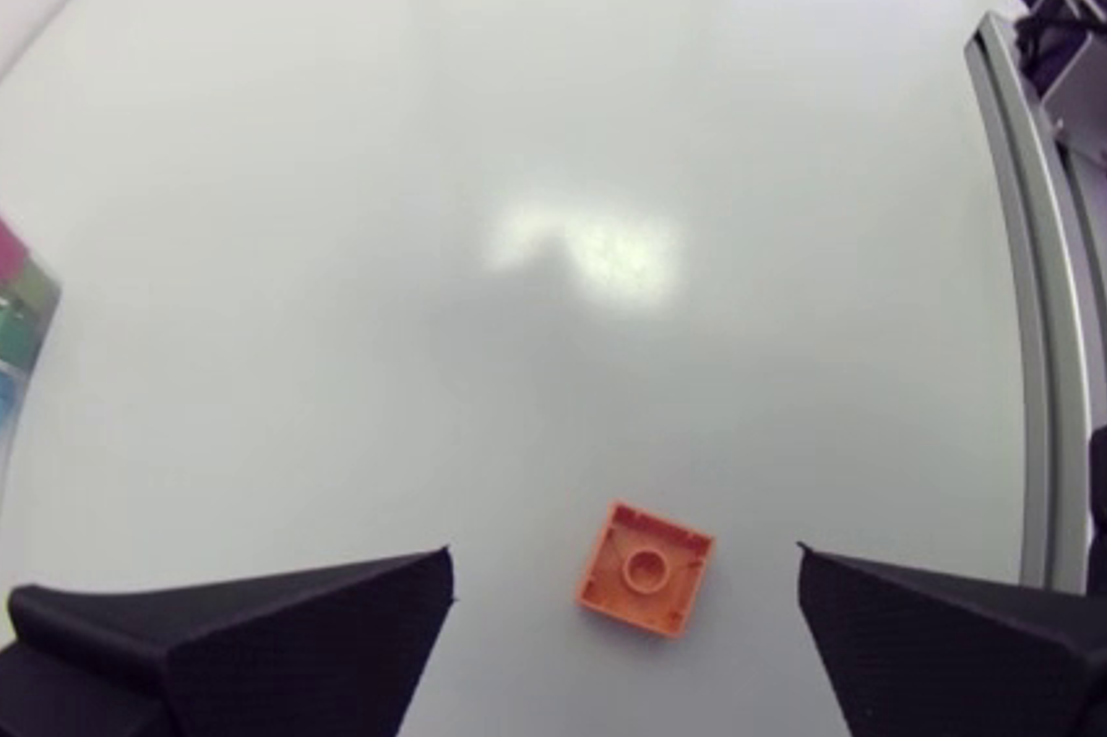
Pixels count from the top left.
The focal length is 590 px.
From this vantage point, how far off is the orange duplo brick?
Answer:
Approximately 171 mm.
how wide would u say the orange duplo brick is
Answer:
Approximately 32 mm.
